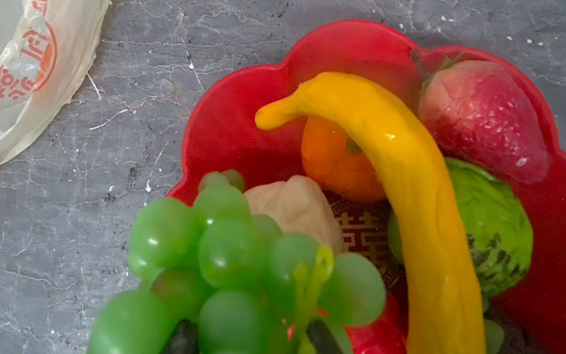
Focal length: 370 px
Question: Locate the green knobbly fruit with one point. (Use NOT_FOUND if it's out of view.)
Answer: (498, 230)

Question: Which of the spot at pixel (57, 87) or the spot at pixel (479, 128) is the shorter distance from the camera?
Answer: The spot at pixel (479, 128).

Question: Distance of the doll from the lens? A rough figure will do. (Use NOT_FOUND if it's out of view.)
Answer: NOT_FOUND

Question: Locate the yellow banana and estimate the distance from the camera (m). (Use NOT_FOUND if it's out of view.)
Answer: (419, 195), 0.16 metres

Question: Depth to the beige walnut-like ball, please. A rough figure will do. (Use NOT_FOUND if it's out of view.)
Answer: 0.20 metres.

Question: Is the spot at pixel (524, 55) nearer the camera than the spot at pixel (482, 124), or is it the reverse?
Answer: The spot at pixel (482, 124).

